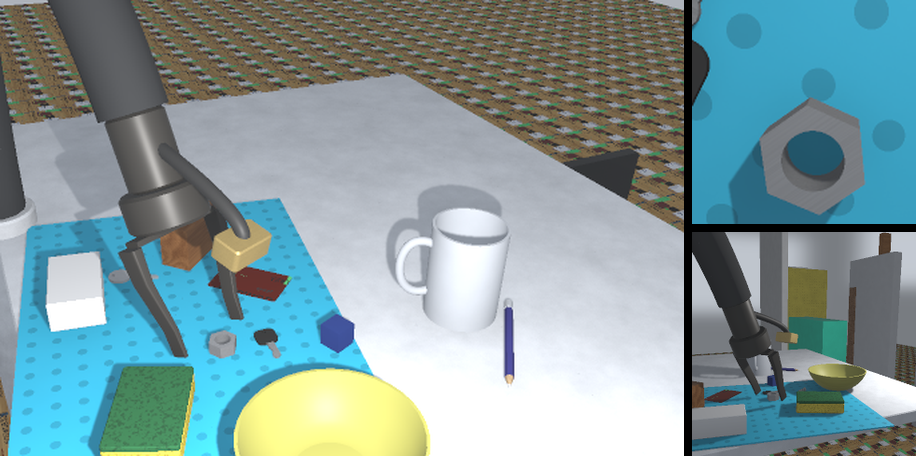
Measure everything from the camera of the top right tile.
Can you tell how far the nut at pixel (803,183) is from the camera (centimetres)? 12.9 cm or so.
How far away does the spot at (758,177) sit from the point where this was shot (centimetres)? The depth is 13.9 cm.
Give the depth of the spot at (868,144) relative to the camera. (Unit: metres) The depth is 0.134 m.
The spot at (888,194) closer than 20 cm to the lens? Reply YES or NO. YES
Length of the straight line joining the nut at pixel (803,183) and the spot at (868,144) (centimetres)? Looks like 2.2 cm.
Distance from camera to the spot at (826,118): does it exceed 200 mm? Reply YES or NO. NO
